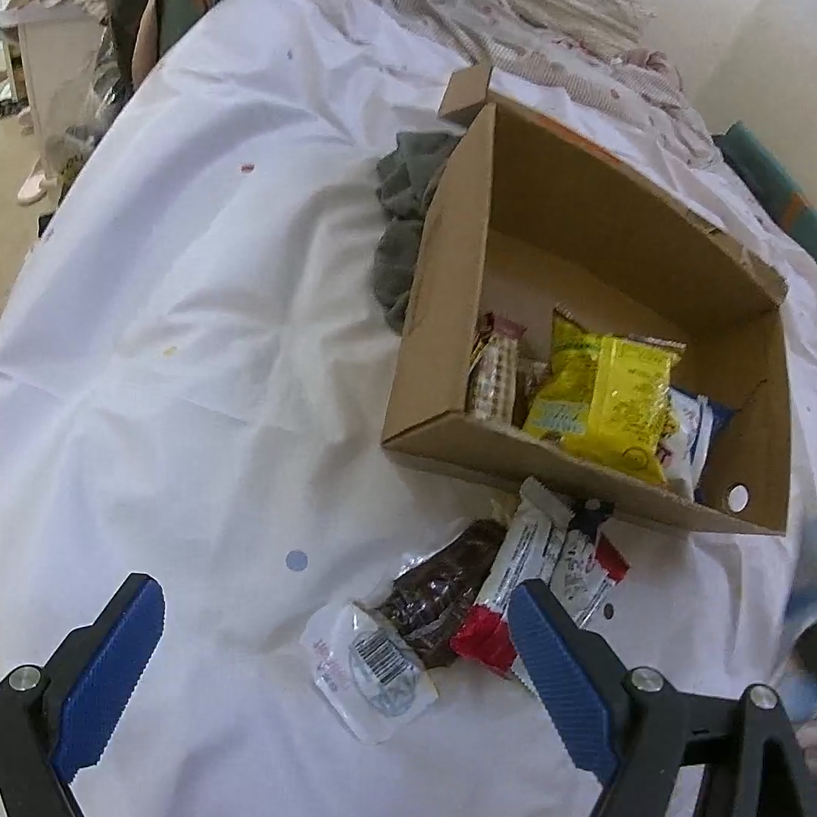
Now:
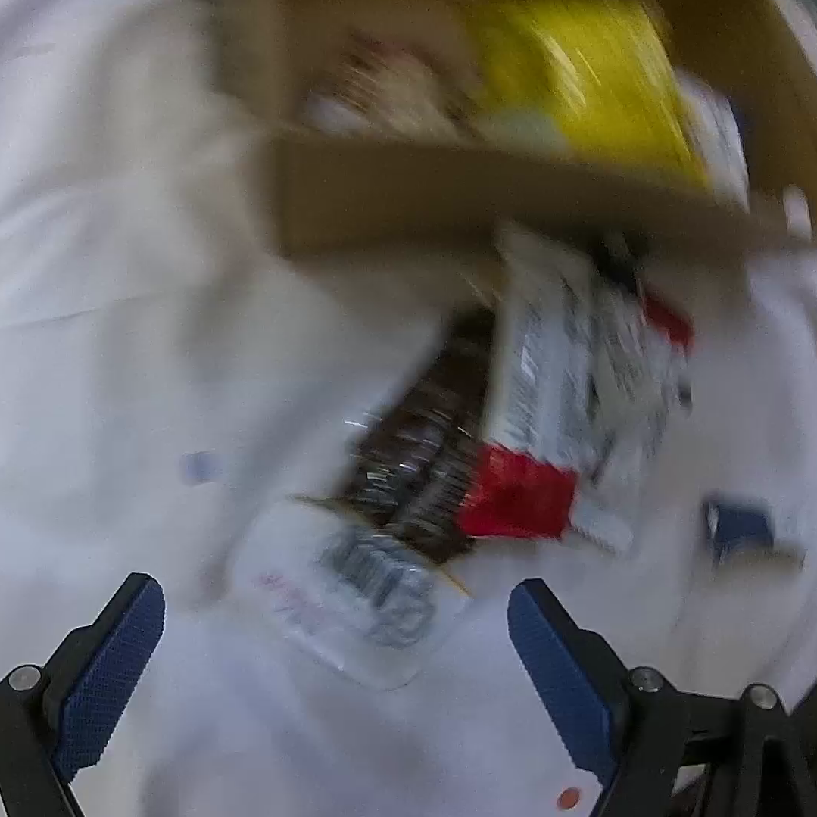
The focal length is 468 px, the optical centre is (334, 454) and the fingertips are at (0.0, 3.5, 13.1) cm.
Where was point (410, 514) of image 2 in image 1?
[419, 633]
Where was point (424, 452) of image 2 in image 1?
[439, 599]
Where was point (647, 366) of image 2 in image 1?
[587, 583]
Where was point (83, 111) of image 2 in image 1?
[278, 255]
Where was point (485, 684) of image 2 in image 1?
[431, 760]
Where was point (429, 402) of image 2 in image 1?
[450, 572]
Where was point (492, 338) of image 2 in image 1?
[500, 545]
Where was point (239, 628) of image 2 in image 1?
[281, 672]
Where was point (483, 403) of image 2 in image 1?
[484, 582]
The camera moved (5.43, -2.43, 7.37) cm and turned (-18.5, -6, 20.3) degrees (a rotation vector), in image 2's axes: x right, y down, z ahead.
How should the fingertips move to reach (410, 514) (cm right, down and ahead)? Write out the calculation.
Match in image 1: (419, 633)
Lens distortion: too large to triangulate
Estimated depth ≈ 13.9 cm
Right of the camera = (x − centre x) × depth / focal length = (410 − 334) × 13.9 / 468 = 2.3 cm
Down from the camera = (y − centre y) × depth / focal length = (514 − 454) × 13.9 / 468 = 1.8 cm
From the fingertips = (right, down, depth) − fingertips = (2.3, 1.8, 13.9) − (0.0, 3.5, 13.1) = (2.3, -1.7, 0.8) cm
Between the fingers? maybe
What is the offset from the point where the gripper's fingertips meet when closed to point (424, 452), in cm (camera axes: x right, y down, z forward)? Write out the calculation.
Match in image 1: (439, 599)
Lens distortion: too large to triangulate
Estimated depth ≈ 13.9 cm
Right of the camera = (x − centre x) × depth / focal length = (424 − 334) × 13.9 / 468 = 2.7 cm
Down from the camera = (y − centre y) × depth / focal length = (452 − 454) × 13.9 / 468 = -0.1 cm
From the fingertips = (right, down, depth) − fingertips = (2.7, -0.1, 13.9) − (0.0, 3.5, 13.1) = (2.7, -3.6, 0.8) cm
Between the fingers? no
